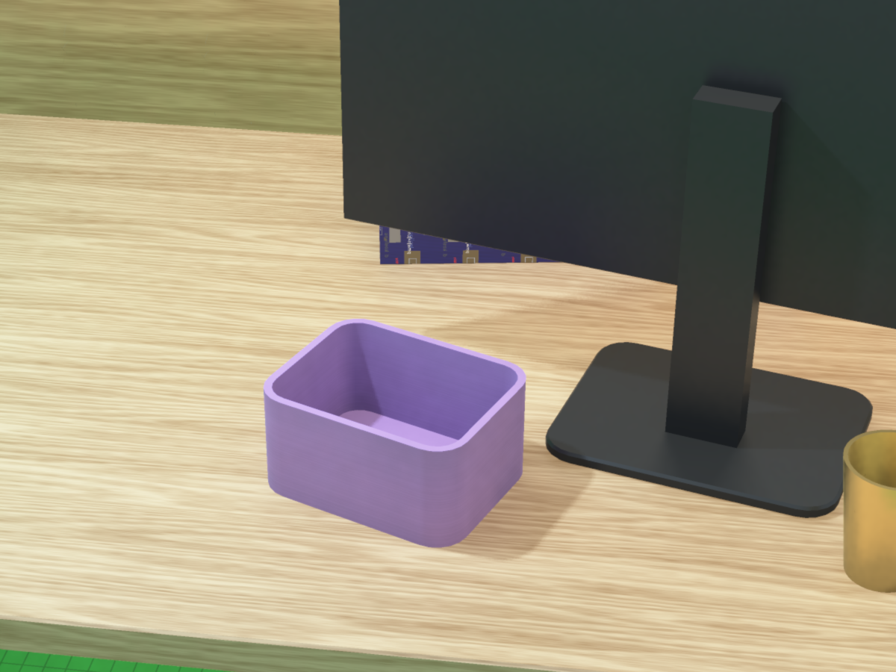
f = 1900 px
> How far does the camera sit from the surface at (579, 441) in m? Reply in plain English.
It's roughly 1.40 meters from the lens.
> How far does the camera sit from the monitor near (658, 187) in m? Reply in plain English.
It's roughly 1.35 meters from the lens.
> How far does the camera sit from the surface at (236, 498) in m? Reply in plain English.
It's roughly 1.36 meters from the lens.
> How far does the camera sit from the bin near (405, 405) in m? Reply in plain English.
It's roughly 1.43 meters from the lens.
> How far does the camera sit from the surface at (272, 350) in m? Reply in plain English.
It's roughly 1.53 meters from the lens.
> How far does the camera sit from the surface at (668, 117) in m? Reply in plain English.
It's roughly 1.32 meters from the lens.
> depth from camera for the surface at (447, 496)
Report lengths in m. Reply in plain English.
It's about 1.29 meters away.
